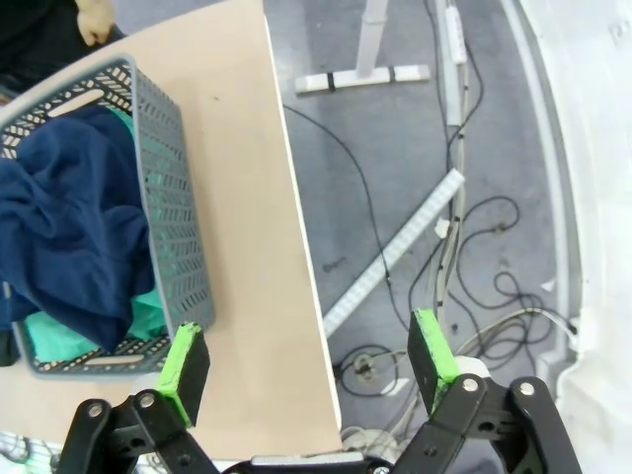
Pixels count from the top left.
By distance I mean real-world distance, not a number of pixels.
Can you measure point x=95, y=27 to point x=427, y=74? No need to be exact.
1125 millimetres
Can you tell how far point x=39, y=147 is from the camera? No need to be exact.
250 millimetres
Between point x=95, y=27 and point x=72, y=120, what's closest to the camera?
point x=72, y=120
